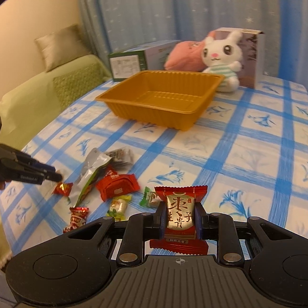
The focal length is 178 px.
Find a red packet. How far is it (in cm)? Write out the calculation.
Location: (118, 186)
Edge pixels: (113, 174), (120, 195)
Size in the image = √((120 − 113)² + (195 − 174)²) = 22 px
Actual size ≈ 3.3 cm
Depth = focal length × actual size ÷ size in the image = 178 × 3.3 ÷ 22 = 26.7 cm
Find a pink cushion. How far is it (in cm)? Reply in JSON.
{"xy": [185, 56], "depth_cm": 52.2}
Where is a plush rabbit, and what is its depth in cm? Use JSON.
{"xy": [223, 61], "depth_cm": 41.0}
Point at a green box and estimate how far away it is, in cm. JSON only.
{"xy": [128, 63], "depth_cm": 56.5}
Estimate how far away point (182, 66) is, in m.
0.536
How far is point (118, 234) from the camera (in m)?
0.085
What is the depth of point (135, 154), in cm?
33.3
